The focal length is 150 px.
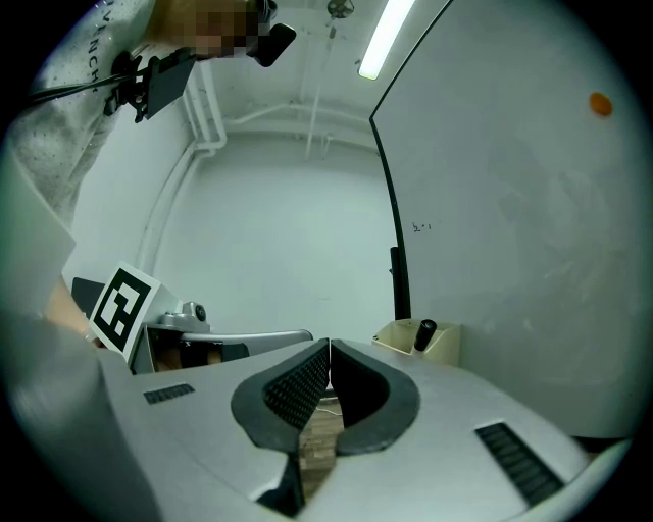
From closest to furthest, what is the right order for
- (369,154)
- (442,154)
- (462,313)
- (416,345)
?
(416,345), (462,313), (442,154), (369,154)

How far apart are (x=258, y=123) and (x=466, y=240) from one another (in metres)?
2.304

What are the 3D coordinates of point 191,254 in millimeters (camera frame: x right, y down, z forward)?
(-1391, -73, 1268)

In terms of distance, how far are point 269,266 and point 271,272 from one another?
6.3 centimetres

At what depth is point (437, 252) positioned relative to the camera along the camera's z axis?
24.8 centimetres

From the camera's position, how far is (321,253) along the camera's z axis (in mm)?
1562

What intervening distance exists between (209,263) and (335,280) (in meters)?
1.270

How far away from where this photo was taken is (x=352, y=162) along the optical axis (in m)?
1.874

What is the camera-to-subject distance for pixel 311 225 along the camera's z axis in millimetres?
1593

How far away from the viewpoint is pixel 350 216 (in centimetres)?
170.5

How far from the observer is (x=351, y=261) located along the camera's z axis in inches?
63.42

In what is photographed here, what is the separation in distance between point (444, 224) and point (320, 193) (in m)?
1.646

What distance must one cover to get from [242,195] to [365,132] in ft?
5.778

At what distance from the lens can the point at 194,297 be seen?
121.3cm

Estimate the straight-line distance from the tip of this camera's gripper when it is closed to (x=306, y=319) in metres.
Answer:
1.416

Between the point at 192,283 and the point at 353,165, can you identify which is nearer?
the point at 192,283

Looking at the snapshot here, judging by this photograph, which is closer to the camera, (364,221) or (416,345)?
(416,345)

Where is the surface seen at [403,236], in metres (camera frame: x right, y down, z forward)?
(0.174, -0.059, 0.335)

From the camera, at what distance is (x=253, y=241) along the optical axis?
144.0 cm

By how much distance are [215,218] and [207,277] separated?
619mm

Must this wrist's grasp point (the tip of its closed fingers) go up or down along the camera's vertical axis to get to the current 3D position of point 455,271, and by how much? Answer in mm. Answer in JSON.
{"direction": "up", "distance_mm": 36}

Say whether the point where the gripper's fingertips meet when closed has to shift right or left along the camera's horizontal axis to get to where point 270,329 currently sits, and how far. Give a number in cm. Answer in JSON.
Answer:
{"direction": "left", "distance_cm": 53.1}

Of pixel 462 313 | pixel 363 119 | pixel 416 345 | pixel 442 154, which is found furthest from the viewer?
pixel 363 119

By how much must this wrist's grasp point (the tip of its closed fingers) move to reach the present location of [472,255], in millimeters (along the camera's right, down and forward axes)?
(225, -62, 77)

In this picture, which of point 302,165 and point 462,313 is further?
point 302,165

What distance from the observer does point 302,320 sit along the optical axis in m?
1.405

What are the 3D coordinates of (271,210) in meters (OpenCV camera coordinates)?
(-0.595, -0.539, 1.532)
